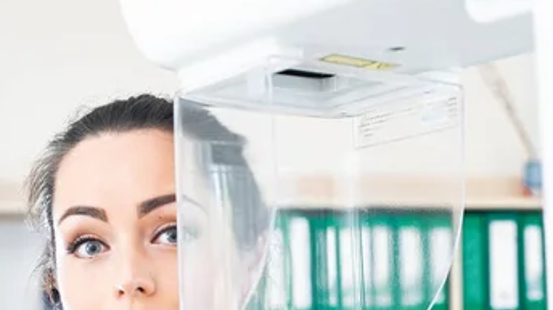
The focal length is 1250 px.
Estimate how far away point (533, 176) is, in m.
3.303
